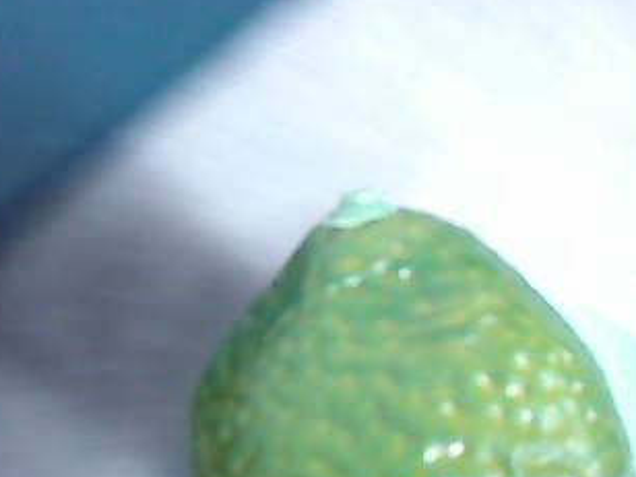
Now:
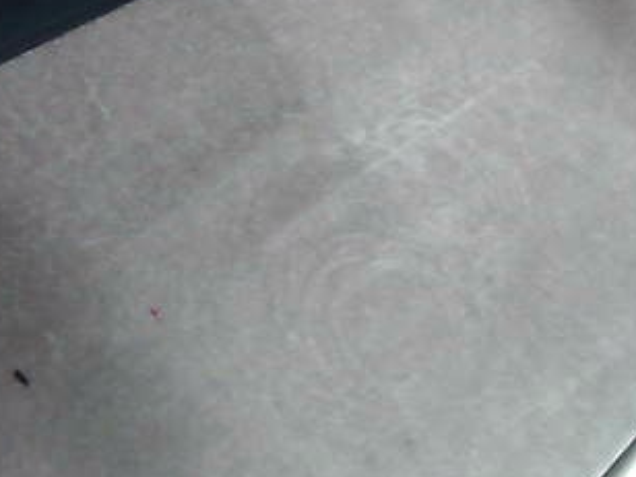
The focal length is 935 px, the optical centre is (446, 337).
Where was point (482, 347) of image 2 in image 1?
out of view
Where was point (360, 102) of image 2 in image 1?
hidden
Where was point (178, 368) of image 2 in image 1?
out of view
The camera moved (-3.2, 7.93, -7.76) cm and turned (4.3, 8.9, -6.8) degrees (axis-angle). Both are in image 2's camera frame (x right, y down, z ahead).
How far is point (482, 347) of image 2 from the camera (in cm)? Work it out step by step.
In image 1: out of view, so can't triangulate
Depth by eye ≈ 35.0 cm
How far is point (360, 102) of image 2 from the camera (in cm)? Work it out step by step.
In image 1: hidden, so can't triangulate
Depth by eye ≈ 35.7 cm
